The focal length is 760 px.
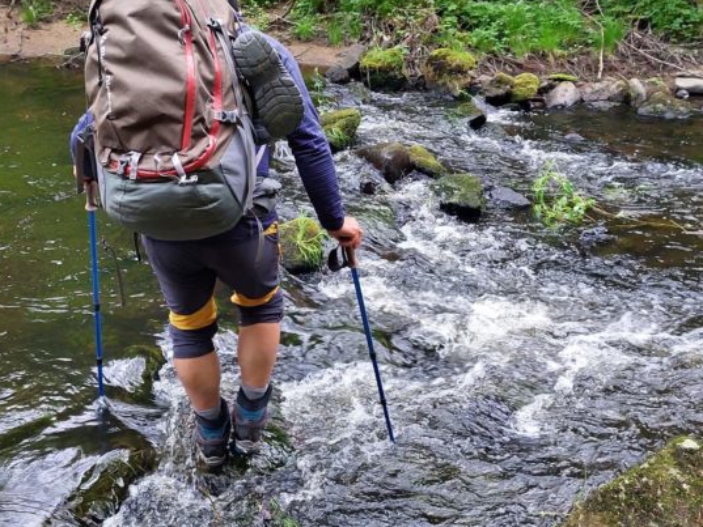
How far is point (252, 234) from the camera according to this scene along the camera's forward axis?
2.93 m

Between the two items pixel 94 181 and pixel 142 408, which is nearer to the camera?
pixel 94 181

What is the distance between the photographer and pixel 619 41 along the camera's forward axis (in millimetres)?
12096

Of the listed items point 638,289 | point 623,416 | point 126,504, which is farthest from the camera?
point 638,289

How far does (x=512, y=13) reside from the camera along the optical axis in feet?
41.3

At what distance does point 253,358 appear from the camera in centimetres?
344

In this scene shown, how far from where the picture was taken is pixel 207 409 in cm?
351

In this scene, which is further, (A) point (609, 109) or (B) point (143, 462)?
(A) point (609, 109)

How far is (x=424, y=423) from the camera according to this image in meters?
4.19

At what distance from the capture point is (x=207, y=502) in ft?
11.6

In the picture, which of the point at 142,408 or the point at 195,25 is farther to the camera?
the point at 142,408

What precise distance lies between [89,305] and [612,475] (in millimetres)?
3549

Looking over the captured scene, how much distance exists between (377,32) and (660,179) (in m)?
6.57

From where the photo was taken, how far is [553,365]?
475 cm

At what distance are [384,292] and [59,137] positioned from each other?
5235mm

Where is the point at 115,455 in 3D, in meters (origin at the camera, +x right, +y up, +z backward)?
(-1.17, -0.96, -3.76)

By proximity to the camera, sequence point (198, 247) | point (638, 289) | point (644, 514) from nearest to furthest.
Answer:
point (644, 514) < point (198, 247) < point (638, 289)

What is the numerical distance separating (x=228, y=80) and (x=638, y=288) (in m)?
4.12

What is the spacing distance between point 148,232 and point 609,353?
3.29 metres

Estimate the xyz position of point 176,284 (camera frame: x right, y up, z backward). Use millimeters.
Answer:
(-718, -85, -3080)

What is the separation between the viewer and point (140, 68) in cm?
245

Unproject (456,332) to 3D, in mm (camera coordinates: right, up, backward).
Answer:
(712, -471, -5177)

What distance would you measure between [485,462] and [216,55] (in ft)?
7.96
